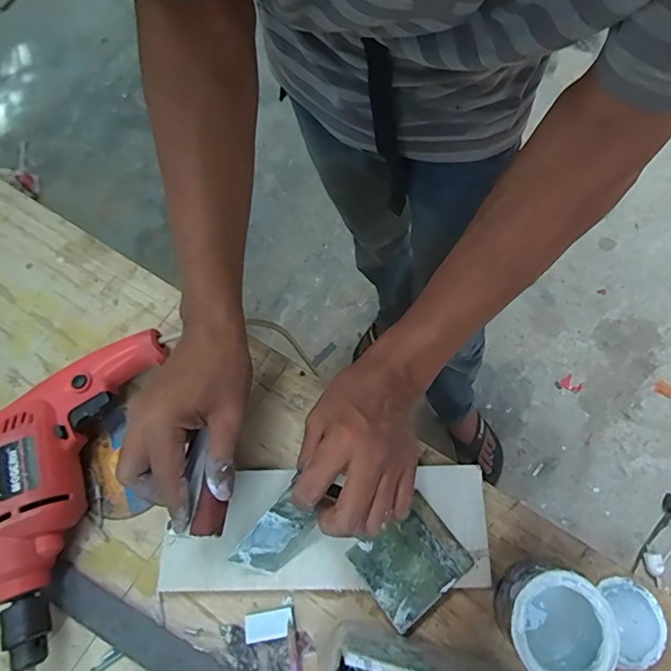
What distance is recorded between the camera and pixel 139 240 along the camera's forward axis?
56.84 inches

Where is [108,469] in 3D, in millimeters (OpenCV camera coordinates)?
(-213, 124, 491)

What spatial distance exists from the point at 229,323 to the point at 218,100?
163 millimetres

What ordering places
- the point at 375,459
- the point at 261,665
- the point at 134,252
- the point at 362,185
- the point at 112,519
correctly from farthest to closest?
the point at 134,252
the point at 362,185
the point at 112,519
the point at 261,665
the point at 375,459

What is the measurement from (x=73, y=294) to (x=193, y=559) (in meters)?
0.31

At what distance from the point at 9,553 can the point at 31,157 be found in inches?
62.36

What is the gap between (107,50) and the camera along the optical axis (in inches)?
68.76

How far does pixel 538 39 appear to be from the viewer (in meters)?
0.27

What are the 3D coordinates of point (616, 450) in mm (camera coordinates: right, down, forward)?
(673, 272, 1128)

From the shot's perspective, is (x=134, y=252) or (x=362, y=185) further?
(x=134, y=252)

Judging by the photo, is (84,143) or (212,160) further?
(84,143)

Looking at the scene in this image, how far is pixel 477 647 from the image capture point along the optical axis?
1.336 feet

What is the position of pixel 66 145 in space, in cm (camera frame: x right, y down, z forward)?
(-87.5, -63.0, 162.4)

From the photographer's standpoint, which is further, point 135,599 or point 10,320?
point 10,320

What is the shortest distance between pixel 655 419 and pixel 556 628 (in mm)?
964

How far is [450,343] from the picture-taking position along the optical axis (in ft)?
1.23

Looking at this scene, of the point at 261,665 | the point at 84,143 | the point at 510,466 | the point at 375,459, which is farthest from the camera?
the point at 84,143

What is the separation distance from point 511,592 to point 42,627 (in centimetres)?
37.0

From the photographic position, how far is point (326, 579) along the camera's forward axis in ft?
1.39

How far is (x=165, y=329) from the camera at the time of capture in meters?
0.53

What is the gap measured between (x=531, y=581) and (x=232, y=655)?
250 mm

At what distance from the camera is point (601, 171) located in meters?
0.29

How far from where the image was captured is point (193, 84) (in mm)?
328
